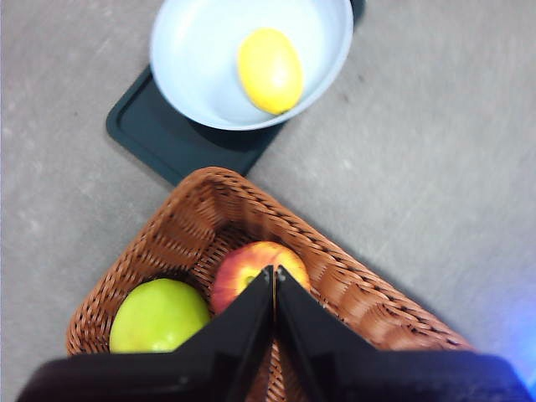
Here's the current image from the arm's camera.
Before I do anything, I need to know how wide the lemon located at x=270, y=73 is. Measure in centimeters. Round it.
6 cm
